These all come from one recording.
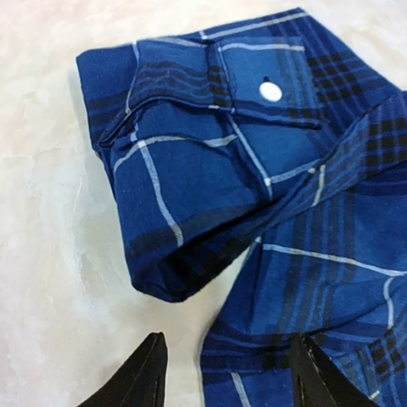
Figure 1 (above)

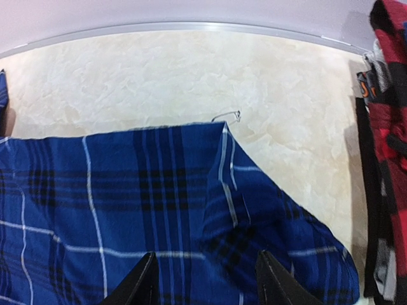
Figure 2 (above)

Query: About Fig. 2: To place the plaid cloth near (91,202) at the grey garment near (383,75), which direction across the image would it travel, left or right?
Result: right
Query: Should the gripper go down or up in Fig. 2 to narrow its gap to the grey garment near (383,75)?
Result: up
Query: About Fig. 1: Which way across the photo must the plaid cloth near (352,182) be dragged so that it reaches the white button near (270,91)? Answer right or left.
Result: left
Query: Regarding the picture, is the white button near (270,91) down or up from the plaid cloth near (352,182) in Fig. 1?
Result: up
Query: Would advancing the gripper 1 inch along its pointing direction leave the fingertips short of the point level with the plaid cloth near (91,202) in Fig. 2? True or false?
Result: true
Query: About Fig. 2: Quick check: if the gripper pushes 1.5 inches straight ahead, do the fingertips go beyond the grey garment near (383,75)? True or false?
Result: false
